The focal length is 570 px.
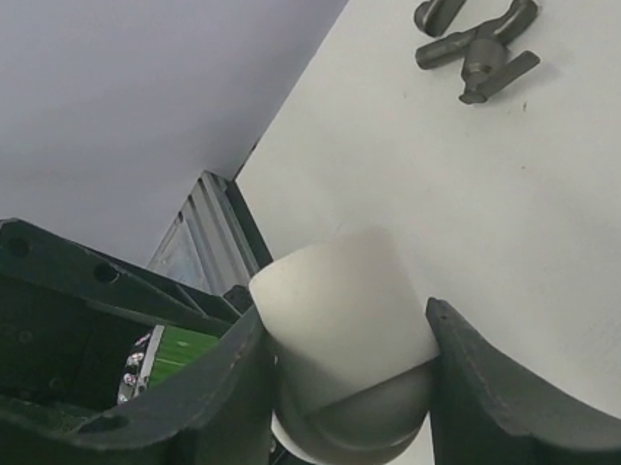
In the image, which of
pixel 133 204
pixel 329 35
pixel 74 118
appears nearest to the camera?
pixel 329 35

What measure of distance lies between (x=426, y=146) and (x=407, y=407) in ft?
1.195

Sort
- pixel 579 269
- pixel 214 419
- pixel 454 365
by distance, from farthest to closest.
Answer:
pixel 579 269 → pixel 454 365 → pixel 214 419

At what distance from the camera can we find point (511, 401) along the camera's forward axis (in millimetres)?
79

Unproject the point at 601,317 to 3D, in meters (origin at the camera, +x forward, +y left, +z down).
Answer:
(0.318, -0.171, 0.050)

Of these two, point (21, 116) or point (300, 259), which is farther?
point (21, 116)

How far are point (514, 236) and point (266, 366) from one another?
309 mm

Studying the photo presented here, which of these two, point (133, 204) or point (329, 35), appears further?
point (133, 204)

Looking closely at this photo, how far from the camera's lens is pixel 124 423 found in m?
0.074

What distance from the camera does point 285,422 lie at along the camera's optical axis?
0.130 metres

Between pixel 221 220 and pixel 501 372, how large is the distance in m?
0.629

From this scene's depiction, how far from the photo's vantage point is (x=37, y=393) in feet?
0.735

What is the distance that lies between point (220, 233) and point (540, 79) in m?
0.424

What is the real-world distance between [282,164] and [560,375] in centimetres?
39.2

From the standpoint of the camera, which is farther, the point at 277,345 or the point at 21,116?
the point at 21,116

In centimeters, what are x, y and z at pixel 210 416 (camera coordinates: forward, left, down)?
(7.7, 1.3, 2.5)

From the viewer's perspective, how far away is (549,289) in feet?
1.143

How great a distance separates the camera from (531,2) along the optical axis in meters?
0.400

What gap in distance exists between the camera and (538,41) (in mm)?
403

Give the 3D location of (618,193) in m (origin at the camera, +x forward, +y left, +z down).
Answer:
(0.328, -0.187, -0.023)

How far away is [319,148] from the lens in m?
0.588

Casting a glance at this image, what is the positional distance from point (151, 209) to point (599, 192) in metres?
0.599

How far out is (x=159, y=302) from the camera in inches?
8.88
